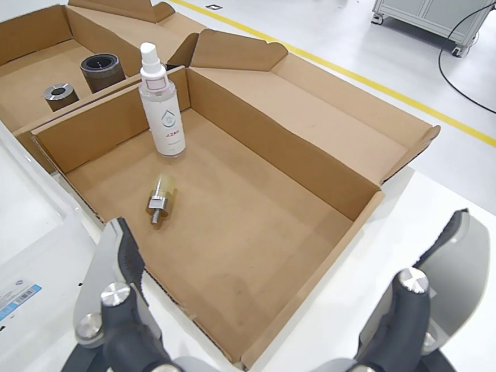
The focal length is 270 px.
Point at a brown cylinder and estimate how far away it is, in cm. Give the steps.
Location: (101, 69)
Endpoints: (85, 77), (119, 62)
Size in the image = sqrt((119 - 85)^2 + (77 - 62)^2) = 37 px
Real size ≈ 5.0 cm
Distance = focal length * real size / size in the image = 270 * 5.0 / 37 = 36.5 cm
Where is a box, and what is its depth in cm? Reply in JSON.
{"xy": [282, 169], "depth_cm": 38.0}
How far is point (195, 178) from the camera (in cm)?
35.7
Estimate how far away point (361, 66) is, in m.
2.001
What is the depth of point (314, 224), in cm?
33.5
